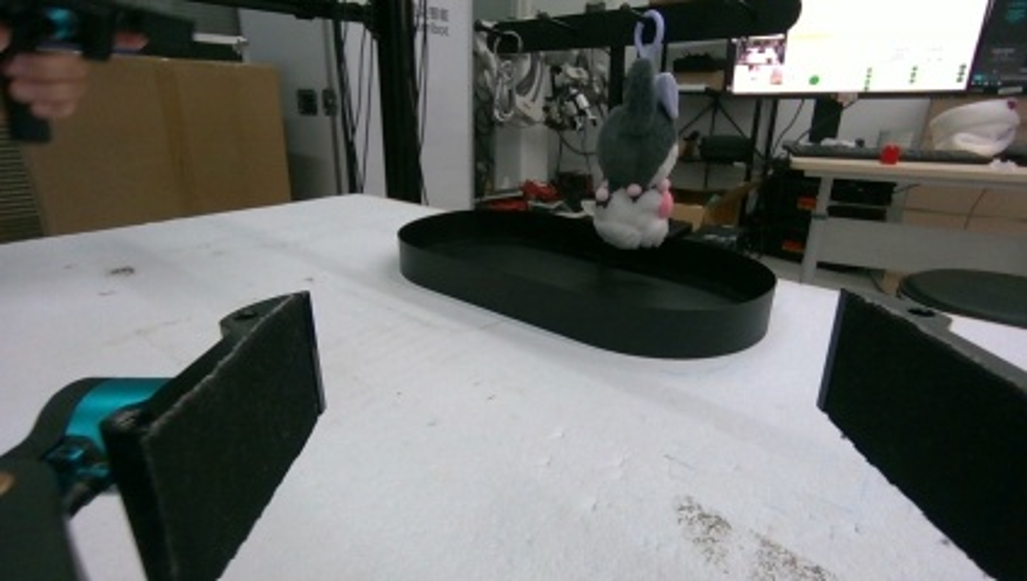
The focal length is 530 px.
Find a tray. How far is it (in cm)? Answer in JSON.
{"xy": [606, 318], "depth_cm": 29.2}
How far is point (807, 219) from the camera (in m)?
2.429
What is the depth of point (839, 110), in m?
1.539
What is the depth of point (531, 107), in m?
2.939
